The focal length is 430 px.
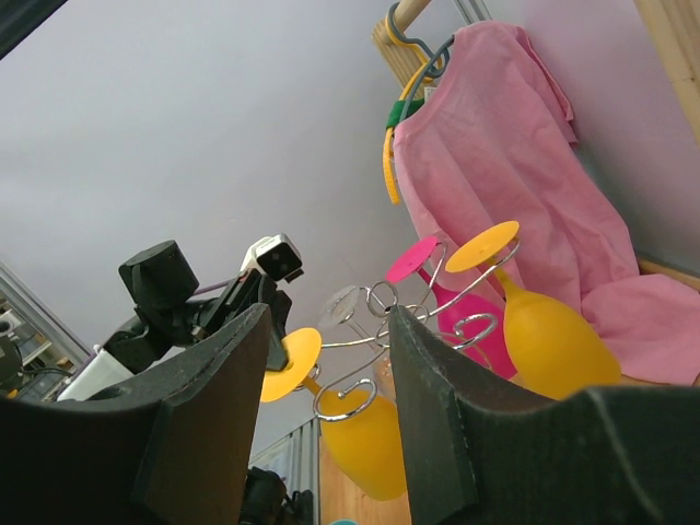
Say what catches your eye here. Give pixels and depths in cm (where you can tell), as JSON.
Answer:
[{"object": "rack", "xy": [384, 298]}, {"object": "pink cloth", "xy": [491, 164], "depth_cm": 62.9}]

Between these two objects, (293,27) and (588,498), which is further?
(293,27)

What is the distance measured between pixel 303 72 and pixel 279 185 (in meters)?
0.21

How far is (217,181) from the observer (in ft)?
2.68

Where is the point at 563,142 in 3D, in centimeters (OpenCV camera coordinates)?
(34.9, -18.8, 67.9)

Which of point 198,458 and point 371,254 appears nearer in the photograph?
point 198,458

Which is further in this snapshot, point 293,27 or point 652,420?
point 293,27

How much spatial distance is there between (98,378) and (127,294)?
1.409ft

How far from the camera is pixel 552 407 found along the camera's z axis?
4.0cm

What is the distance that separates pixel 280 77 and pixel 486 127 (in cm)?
38.4

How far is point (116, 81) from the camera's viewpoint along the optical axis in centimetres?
75.5

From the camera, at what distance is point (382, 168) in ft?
2.74

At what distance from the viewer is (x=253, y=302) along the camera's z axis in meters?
0.44

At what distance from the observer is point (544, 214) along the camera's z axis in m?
0.68

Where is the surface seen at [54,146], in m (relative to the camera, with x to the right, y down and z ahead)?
(-0.540, -0.210, 0.777)

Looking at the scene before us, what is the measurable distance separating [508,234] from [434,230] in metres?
0.18

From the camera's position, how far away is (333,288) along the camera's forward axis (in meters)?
0.90

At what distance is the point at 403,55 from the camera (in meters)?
0.64
